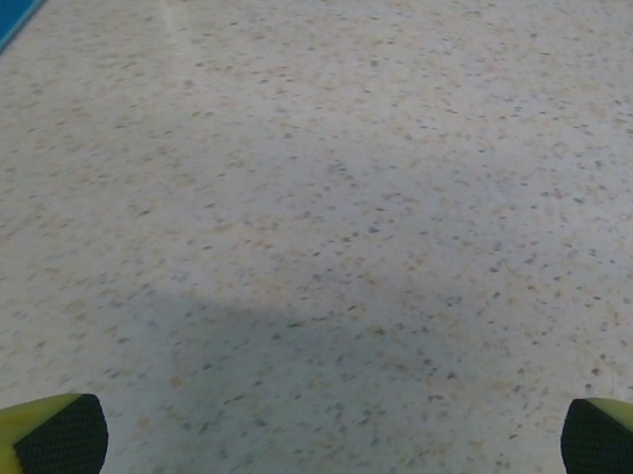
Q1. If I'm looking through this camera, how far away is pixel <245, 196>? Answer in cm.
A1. about 22.5 centimeters

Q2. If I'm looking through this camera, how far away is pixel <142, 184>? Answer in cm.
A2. about 23.3 centimeters

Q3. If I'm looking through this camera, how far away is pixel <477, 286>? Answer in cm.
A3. about 19.4 centimeters

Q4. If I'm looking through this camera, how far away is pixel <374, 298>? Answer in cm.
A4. about 19.3 centimeters

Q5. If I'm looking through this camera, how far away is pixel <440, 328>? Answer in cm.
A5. about 18.5 centimeters

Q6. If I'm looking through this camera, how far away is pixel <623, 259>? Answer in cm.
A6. about 19.6 centimeters

